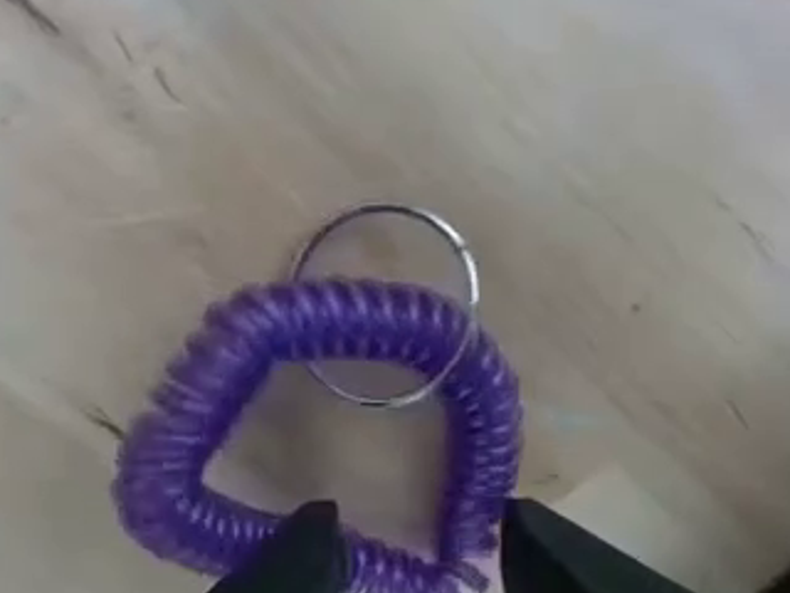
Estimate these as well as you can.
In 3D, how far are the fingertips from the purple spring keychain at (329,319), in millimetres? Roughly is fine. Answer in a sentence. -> The purple spring keychain at (329,319) sits 34 millimeters from the gripper's fingertips.
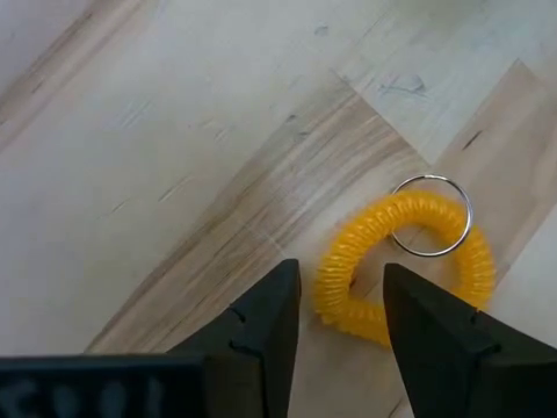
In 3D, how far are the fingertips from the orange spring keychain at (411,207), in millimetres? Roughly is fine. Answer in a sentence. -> The orange spring keychain at (411,207) sits 29 millimeters from the gripper's fingertips.
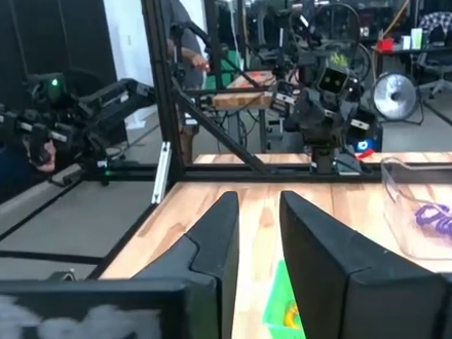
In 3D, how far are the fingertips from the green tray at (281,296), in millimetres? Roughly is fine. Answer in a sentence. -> The green tray at (281,296) sits 350 millimeters from the gripper's fingertips.
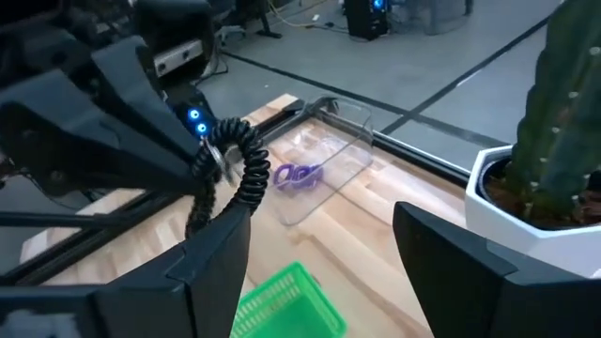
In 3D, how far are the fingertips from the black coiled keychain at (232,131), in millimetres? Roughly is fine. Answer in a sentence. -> The black coiled keychain at (232,131) sits 50 millimeters from the gripper's fingertips.
